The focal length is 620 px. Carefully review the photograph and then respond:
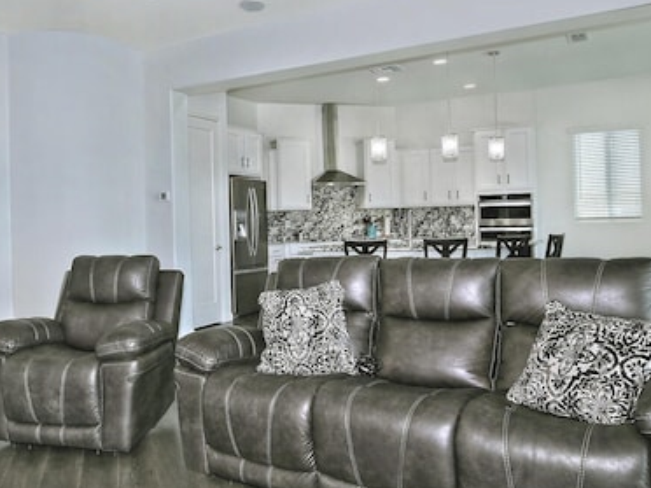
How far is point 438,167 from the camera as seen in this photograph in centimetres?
873

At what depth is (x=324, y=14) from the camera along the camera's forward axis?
5.03 metres

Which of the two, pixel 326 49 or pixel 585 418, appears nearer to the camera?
pixel 585 418

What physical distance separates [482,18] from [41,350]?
3.61 metres

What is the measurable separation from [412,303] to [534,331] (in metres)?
0.53

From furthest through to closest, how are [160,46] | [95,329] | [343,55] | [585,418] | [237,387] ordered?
[160,46], [343,55], [95,329], [237,387], [585,418]

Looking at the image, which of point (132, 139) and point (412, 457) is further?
point (132, 139)

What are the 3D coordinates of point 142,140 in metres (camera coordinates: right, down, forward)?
(-1.84, -1.04, 6.05)

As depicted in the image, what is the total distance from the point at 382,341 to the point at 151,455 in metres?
1.33

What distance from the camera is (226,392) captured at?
2.77 m

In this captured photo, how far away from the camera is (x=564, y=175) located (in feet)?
26.8

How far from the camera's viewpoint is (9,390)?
3112 mm

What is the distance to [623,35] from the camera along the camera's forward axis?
19.4ft

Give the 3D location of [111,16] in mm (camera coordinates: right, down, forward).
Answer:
(-1774, -1888, 4906)

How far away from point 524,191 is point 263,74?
13.9ft

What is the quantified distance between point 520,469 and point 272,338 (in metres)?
1.24

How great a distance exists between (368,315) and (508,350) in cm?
67

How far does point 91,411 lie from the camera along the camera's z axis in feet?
10.1

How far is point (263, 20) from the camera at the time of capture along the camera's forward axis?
5.23 m

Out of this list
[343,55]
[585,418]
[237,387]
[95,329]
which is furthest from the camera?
[343,55]

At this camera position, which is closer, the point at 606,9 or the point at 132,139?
the point at 606,9

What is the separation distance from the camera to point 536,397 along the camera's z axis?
2431 mm

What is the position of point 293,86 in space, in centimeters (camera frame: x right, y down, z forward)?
(-39, -184, 723)
